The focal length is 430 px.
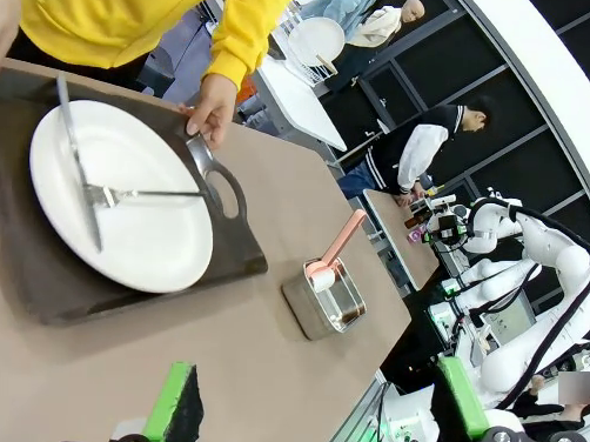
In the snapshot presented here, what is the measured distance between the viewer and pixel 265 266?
64.8 cm

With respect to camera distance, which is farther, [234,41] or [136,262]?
[234,41]

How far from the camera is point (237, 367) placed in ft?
1.586

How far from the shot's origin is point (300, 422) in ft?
1.693

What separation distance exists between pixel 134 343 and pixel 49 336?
9.2 centimetres

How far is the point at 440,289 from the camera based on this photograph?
2.334 m

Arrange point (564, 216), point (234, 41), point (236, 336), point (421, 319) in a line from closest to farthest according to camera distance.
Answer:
point (236, 336) < point (234, 41) < point (421, 319) < point (564, 216)

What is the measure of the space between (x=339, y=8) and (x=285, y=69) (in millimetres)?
581

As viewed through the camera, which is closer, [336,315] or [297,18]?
[336,315]

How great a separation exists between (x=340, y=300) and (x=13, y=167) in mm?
605

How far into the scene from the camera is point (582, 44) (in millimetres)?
3241

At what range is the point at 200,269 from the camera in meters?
0.484

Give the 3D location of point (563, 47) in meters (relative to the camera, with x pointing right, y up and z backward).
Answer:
(2.581, 1.748, -3.357)

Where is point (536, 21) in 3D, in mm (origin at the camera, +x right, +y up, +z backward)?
(2346, 2021, -3438)

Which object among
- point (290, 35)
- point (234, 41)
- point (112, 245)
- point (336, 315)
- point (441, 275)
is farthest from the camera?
point (441, 275)

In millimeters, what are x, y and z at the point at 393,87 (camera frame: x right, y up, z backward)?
(1029, 1430, -4326)

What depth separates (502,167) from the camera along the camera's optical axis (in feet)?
12.986

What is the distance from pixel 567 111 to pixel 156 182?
4.150 m

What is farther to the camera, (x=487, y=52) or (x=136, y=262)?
(x=487, y=52)

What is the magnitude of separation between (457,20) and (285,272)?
4.227 meters

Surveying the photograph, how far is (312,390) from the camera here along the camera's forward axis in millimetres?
581

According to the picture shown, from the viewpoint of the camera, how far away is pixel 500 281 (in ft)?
6.554

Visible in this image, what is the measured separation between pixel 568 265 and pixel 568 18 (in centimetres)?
375.2
